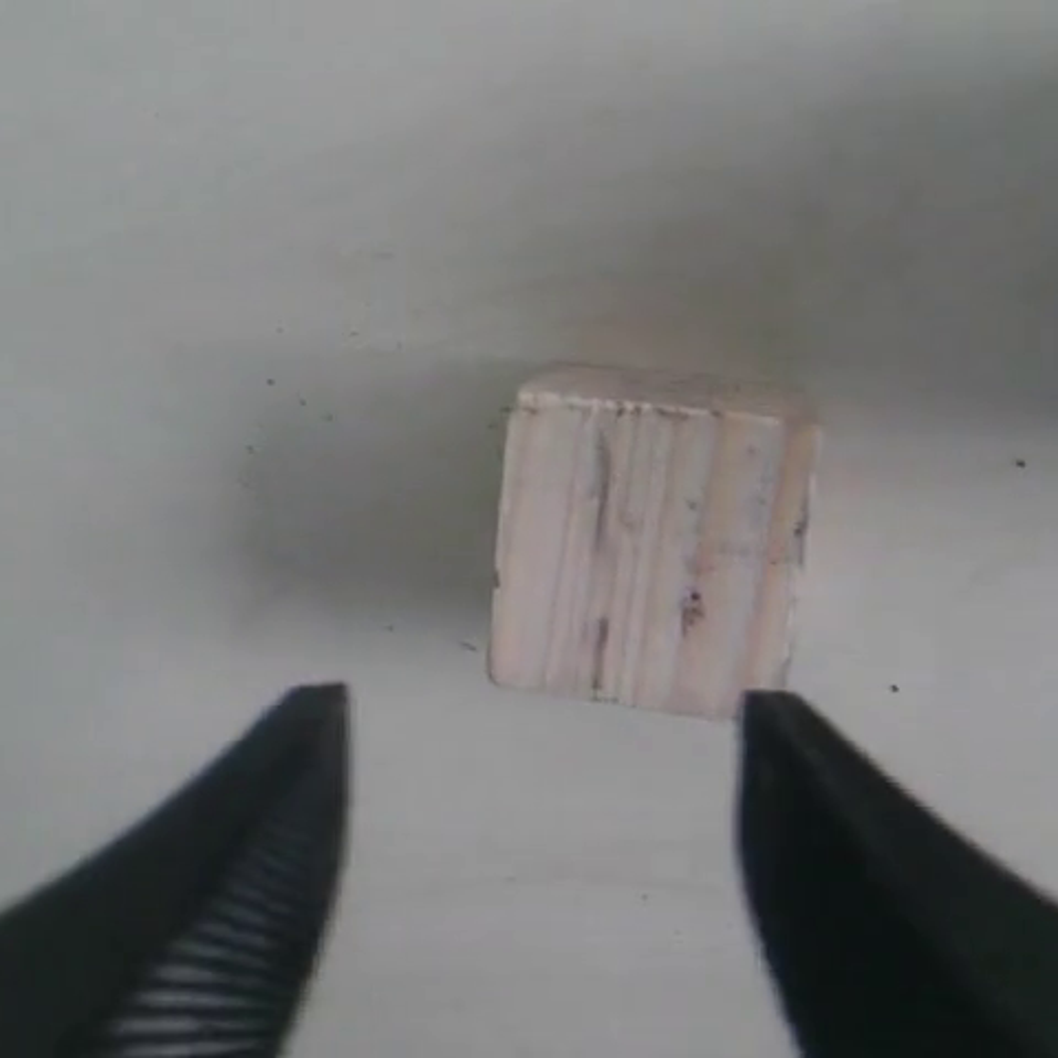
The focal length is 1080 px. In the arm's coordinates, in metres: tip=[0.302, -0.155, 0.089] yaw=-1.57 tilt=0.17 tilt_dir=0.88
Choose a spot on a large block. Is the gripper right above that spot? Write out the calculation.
Large block: pixel (657, 490)
Spot straight below the gripper: (599, 590)
Error right in the picture ~ 0.009 m
Error up in the picture ~ 0.017 m
Picture right, in the arm's axes = (cos(yaw), sin(yaw)) = (cos(-1.57), sin(-1.57)) = (0.001, -1.000)
Picture up, in the arm's axes = (-sin(yaw), cos(yaw)) = (1.000, 0.001)
Move = error right * picture right + error up * picture up = 0.009 * (0.001, -1.000) + 0.017 * (1.000, 0.001) = (0.017, -0.009) m
Goal = tip + move = (0.302, -0.155) + (0.017, -0.009) = (0.319, -0.164) m
Distance to move = sqrt(0.017**2 + (-0.009)**2) = 0.019 m
Lined up (within 0.02 m)? 0.019 < 0.02, so yes
